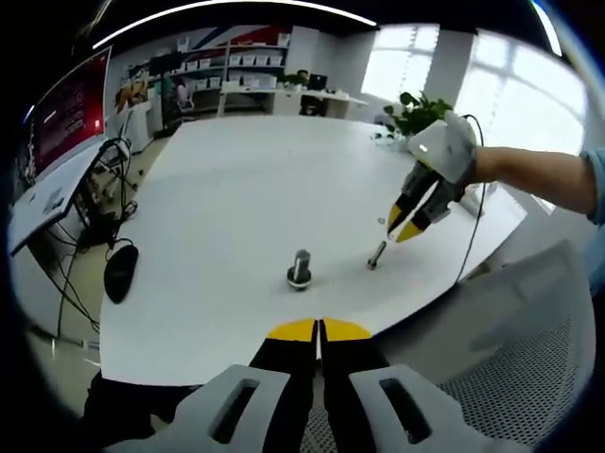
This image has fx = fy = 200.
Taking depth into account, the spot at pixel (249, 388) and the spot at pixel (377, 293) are 28.7 cm apart.
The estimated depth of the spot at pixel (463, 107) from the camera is 190.5 cm.
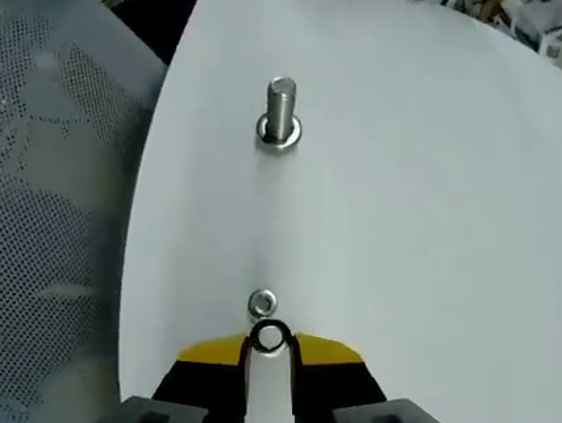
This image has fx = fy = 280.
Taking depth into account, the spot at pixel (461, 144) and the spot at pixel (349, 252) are 18.2 cm apart.
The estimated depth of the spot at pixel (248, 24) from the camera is 29.3 cm.
